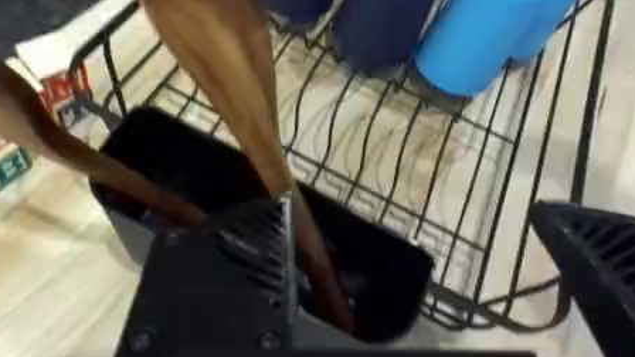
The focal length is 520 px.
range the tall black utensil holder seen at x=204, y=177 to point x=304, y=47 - 23 cm
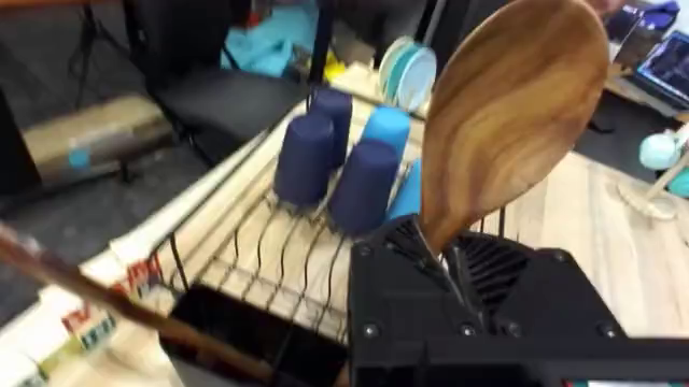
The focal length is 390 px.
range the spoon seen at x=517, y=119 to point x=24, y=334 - 40 cm
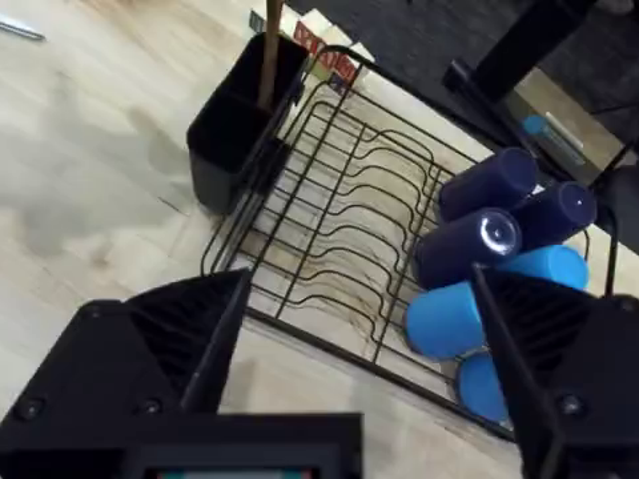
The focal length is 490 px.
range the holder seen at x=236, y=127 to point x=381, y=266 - 22 cm
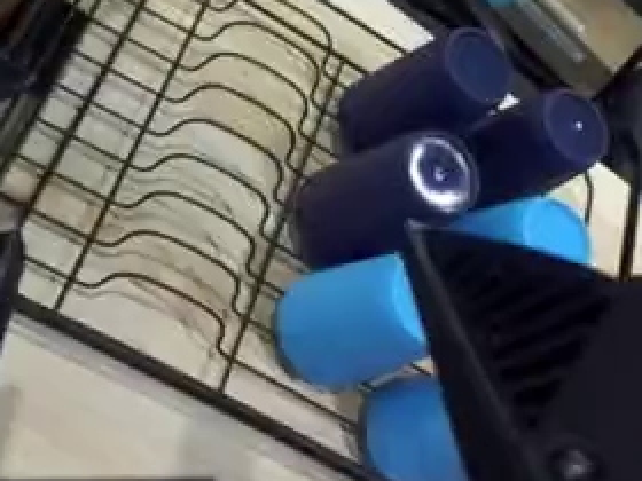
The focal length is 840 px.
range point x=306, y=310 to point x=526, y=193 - 18 cm
